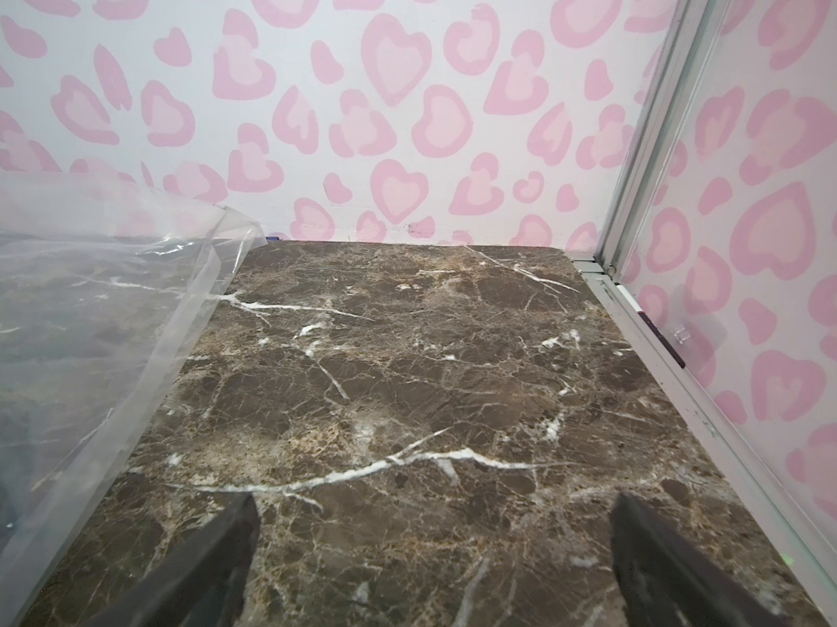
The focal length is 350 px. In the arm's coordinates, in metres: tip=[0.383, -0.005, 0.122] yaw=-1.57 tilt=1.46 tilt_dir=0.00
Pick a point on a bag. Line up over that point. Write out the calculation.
Bag: pixel (41, 325)
Spot straight below the gripper: below the picture
Error right in the picture ≈ -0.335 m
Error up in the picture ≈ 0.195 m
Picture right, in the arm's axes = (cos(yaw), sin(yaw)) = (cos(-1.57), sin(-1.57)) = (0.001, -1.000)
Picture up, in the arm's axes = (-sin(yaw), cos(yaw)) = (1.000, 0.001)
Move = error right · picture right + error up · picture up = -0.335 · (0.001, -1.000) + 0.195 · (1.000, 0.001) = (0.195, 0.335) m
Goal = tip + move = (0.383, -0.005) + (0.195, 0.335) = (0.578, 0.330) m
Length of the move = √(0.195² + 0.335²) = 0.388 m
Lined up to begin with (within 0.02 m)? 0.388 ≥ 0.02, so no
